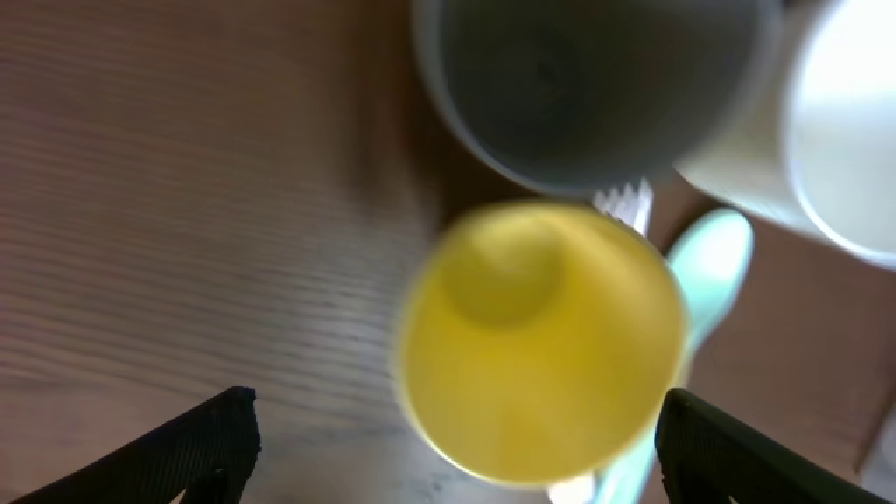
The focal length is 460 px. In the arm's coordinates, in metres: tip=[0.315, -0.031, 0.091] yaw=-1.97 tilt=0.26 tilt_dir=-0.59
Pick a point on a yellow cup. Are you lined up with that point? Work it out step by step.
Yellow cup: at (542, 328)
Spot straight below the gripper: (440, 340)
Offset right in the image ≈ 0.045 m
Offset up in the image ≈ -0.016 m (as if seen from straight overhead; perspective puts the point's pixel above the landing spot)
Image right, in the arm's axes = (cos(yaw), sin(yaw)) = (cos(-1.97), sin(-1.97)) = (-0.389, -0.921)
Image up, in the arm's axes = (-sin(yaw), cos(yaw)) = (0.921, -0.389)
Move = offset right × image right + offset up × image up = 0.045 × (-0.389, -0.921) + (-0.016) × (0.921, -0.389) = (-0.032, -0.035) m
New position = tip + move = (0.315, -0.031) + (-0.032, -0.035) = (0.283, -0.066) m
Distance to move = √((-0.032)² + (-0.035)²) = 0.047 m
Lined up (within 0.02 m)? 0.047 ≥ 0.02, so no
